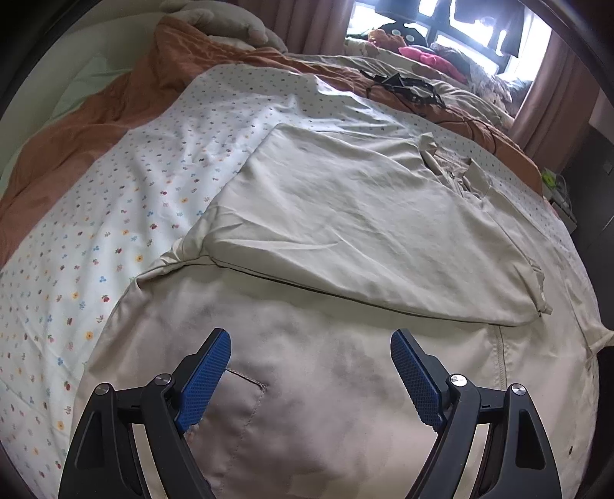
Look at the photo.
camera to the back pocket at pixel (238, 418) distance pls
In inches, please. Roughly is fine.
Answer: about 4 inches
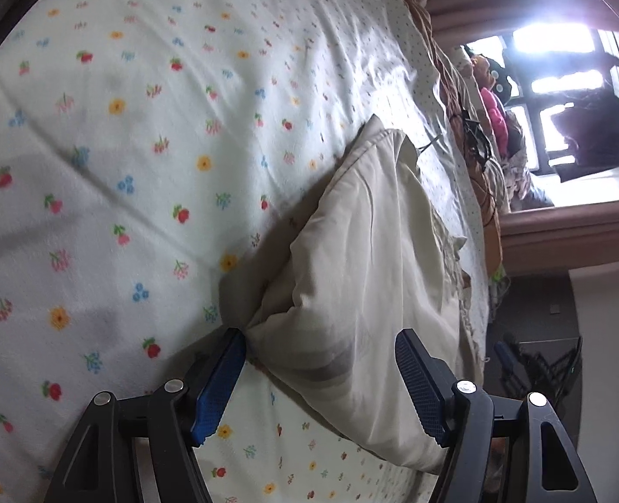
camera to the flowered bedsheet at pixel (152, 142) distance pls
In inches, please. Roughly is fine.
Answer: about 3 inches
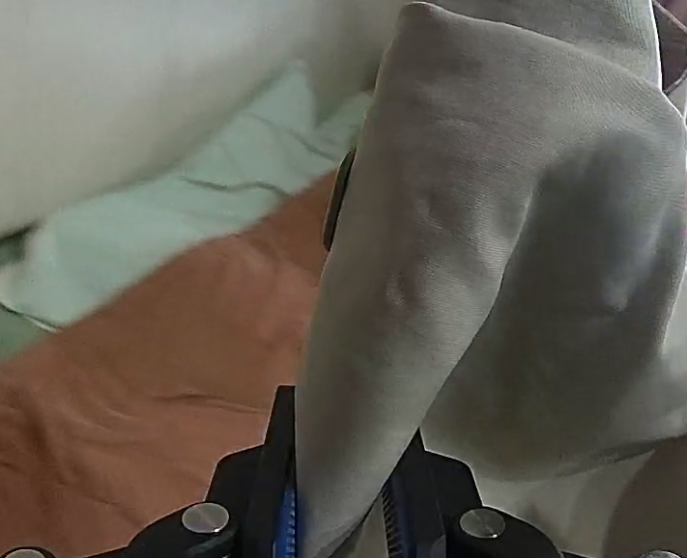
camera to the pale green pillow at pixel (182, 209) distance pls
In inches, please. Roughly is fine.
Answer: about 29 inches
